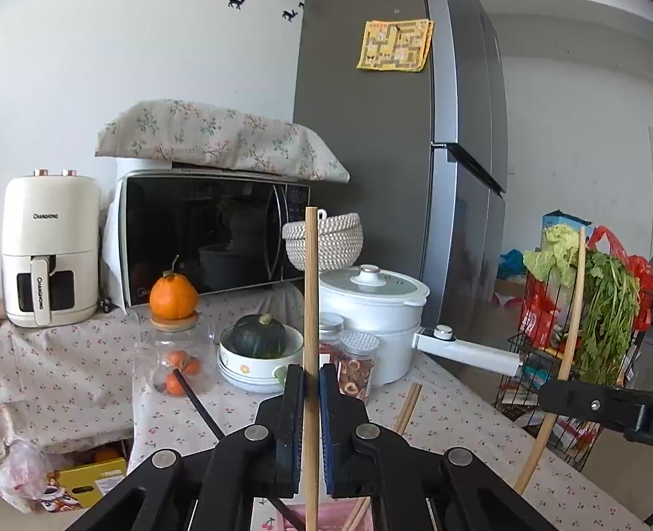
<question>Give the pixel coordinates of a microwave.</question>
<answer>(x=209, y=239)</answer>
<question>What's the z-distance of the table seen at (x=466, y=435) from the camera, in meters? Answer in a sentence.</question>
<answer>The table seen at (x=466, y=435) has a depth from the camera of 0.383 m.</answer>
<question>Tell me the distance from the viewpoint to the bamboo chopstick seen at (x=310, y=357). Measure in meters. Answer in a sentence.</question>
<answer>By my estimate, the bamboo chopstick seen at (x=310, y=357) is 0.122 m from the camera.</answer>
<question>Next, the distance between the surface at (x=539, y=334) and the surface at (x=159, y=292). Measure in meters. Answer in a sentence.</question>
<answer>The actual distance between the surface at (x=539, y=334) and the surface at (x=159, y=292) is close to 0.706 m.</answer>
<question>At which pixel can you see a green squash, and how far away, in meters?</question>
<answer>(x=258, y=340), 0.477 m</answer>
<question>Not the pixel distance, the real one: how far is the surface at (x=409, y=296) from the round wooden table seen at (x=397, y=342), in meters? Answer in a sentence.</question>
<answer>I can't spot any round wooden table.</answer>
